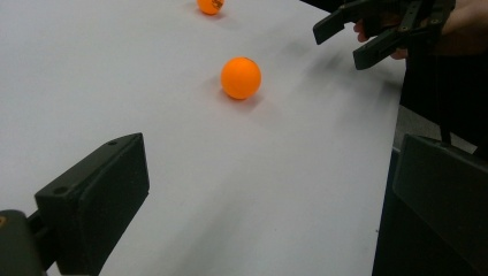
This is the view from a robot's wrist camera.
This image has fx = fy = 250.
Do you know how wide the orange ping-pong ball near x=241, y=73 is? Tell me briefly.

Best guess: 3.7 centimeters.

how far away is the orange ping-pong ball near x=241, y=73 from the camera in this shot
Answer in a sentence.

The orange ping-pong ball near x=241, y=73 sits about 22.8 centimeters away.

